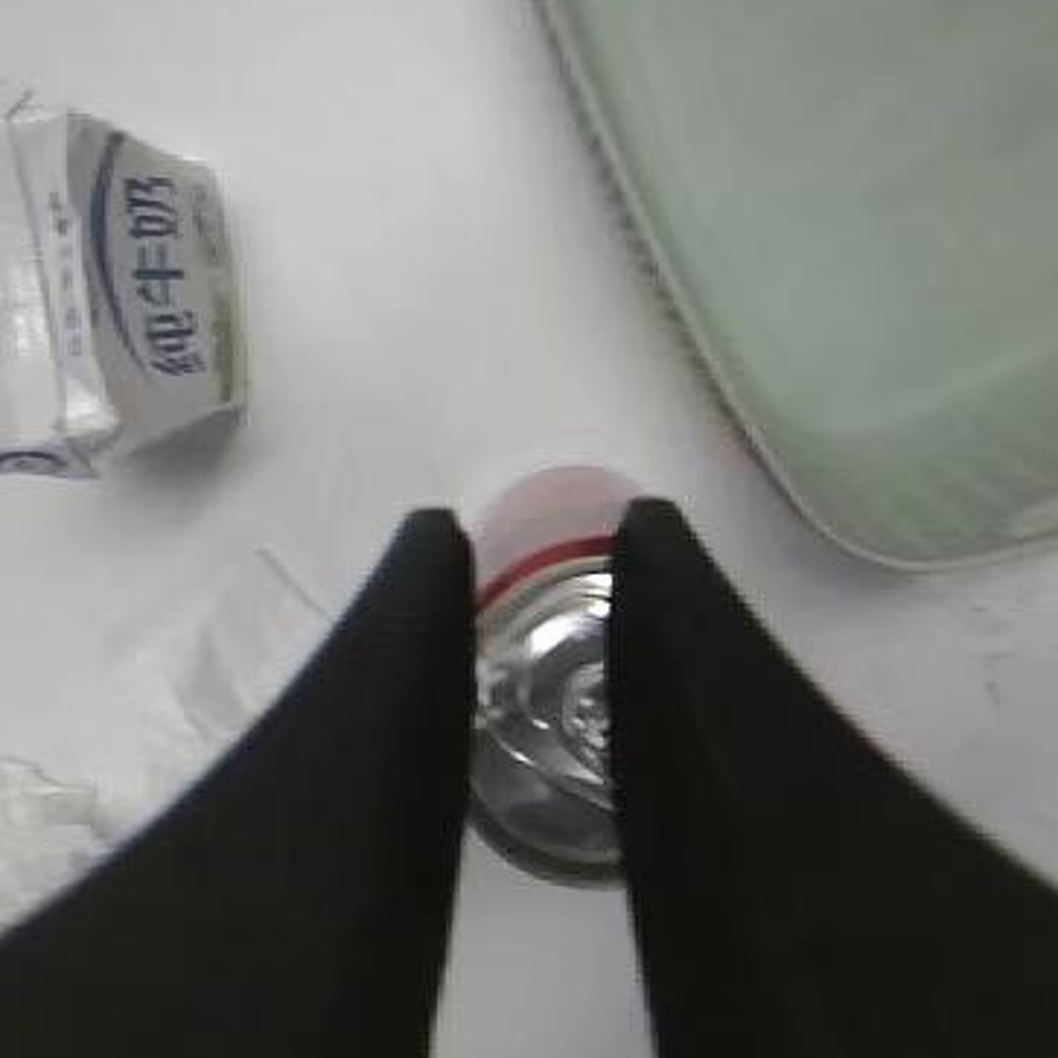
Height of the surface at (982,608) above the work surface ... 0.0 cm.
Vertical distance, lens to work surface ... 37.2 cm.
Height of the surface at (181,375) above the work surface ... 5.2 cm.
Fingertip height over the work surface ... 25.2 cm.
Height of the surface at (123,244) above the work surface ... 6.7 cm.
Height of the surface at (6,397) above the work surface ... 10.6 cm.
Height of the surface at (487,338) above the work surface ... 0.0 cm.
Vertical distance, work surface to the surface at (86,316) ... 9.8 cm.
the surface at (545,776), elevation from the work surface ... 14.2 cm.
